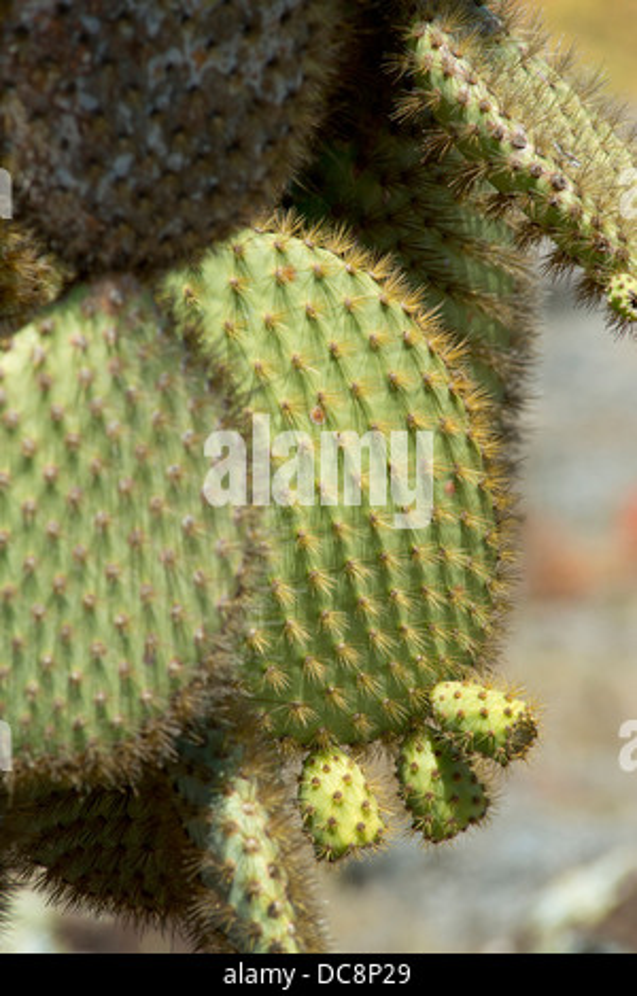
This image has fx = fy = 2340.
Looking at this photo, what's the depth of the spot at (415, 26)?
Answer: 1.30 m
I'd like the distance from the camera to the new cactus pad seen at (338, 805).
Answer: 1.30 m
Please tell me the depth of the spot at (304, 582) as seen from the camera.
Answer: 1.27 m
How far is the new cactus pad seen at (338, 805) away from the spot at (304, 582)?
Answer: 0.13 m
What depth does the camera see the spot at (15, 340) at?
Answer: 1.14 m
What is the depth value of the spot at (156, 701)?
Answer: 1.15 m
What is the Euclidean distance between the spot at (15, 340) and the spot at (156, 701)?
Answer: 0.19 m
